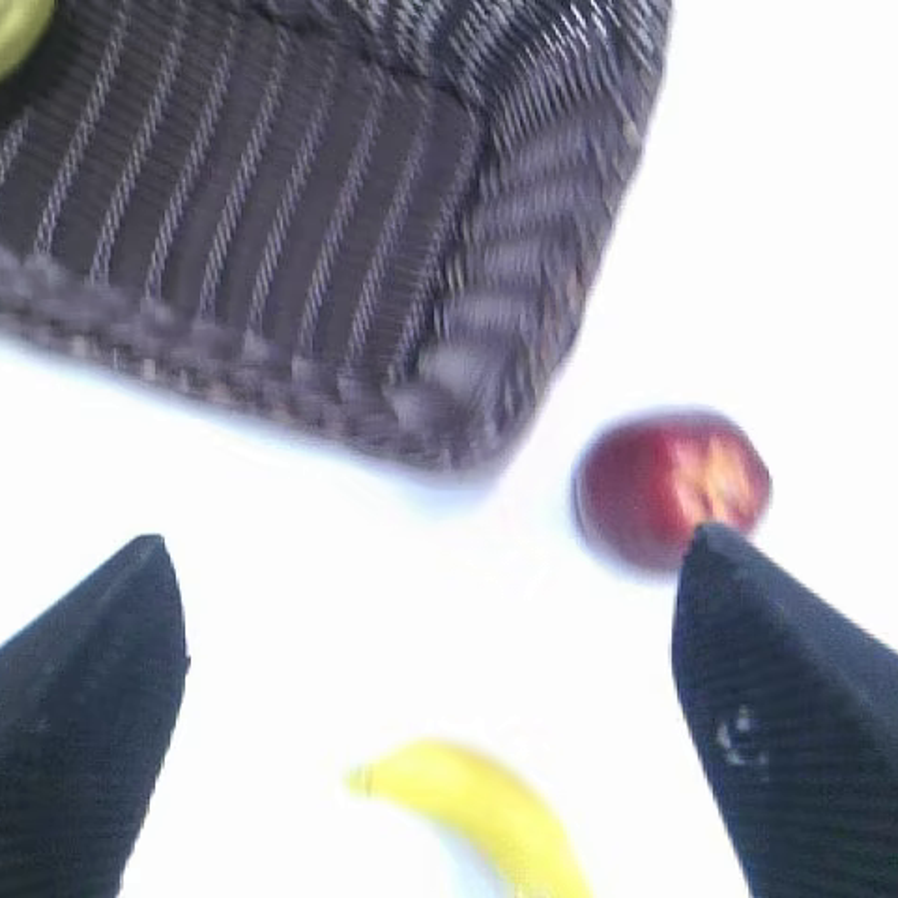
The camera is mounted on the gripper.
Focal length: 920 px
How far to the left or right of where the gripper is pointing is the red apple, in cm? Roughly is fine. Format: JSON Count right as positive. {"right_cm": 9}
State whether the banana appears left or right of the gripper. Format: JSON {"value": "right"}
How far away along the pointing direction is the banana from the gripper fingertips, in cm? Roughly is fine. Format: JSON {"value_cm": 17}
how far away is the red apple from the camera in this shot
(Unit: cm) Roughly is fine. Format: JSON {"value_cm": 32}
